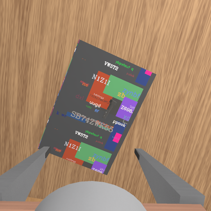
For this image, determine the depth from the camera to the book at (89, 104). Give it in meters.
Roughly 0.279 m.

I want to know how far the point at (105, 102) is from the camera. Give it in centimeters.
Approximately 28.1 cm.

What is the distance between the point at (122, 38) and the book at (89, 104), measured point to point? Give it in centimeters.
~14.8 cm

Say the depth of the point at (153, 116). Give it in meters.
About 0.314 m from the camera.

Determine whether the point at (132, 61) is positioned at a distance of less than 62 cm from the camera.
yes

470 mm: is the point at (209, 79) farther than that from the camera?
no

